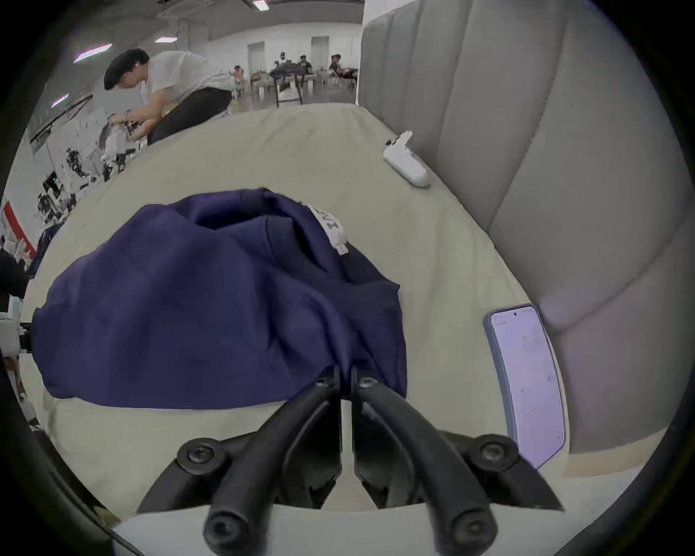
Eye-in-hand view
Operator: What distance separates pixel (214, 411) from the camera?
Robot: ~9.1 centimeters
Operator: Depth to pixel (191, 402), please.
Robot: ~8.8 centimeters
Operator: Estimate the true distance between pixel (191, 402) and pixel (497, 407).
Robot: ~22.4 centimeters
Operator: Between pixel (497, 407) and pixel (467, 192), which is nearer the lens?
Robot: Pixel (497, 407)
